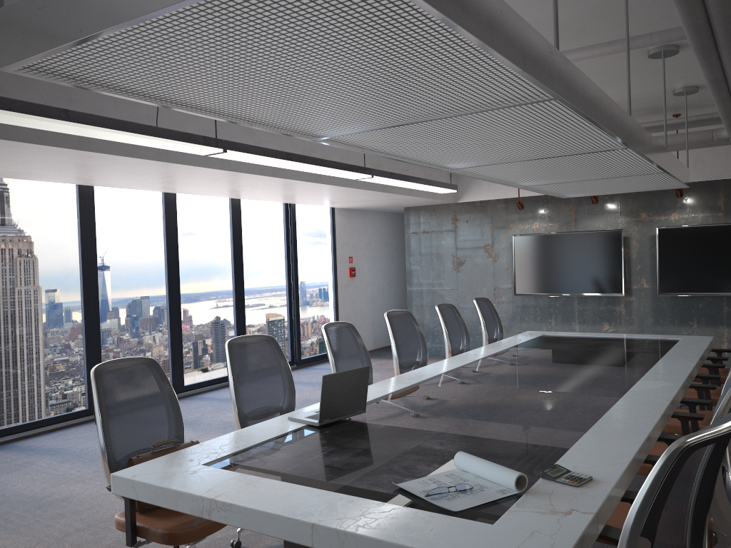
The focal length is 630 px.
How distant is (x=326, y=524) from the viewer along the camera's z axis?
6.93 ft

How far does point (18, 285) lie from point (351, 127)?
4.65m

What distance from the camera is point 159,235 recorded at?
777cm

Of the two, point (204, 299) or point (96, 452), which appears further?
point (204, 299)

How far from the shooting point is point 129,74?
2.23m

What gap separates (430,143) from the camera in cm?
379

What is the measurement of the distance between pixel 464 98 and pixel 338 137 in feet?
3.12

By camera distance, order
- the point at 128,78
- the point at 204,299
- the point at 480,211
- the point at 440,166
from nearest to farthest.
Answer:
the point at 128,78
the point at 440,166
the point at 204,299
the point at 480,211

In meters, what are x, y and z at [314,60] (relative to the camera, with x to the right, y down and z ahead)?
(-0.17, -0.73, 2.15)

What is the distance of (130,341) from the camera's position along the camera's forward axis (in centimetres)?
740

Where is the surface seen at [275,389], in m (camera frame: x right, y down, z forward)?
(-0.58, 0.75, 4.12)

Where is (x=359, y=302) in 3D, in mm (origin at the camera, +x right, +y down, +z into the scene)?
(-108, 516, 11300)

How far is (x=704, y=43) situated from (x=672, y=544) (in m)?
2.93

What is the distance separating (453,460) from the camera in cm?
274

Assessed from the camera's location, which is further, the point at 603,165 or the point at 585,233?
the point at 585,233

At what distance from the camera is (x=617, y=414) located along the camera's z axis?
134 inches

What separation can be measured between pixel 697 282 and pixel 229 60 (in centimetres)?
805

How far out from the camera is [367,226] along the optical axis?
38.0 feet

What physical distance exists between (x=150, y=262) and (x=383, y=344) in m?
5.43

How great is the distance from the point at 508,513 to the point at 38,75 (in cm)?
219

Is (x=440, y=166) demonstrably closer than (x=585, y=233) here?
Yes

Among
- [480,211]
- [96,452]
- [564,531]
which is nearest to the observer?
[564,531]

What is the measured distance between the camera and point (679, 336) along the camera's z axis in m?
6.40
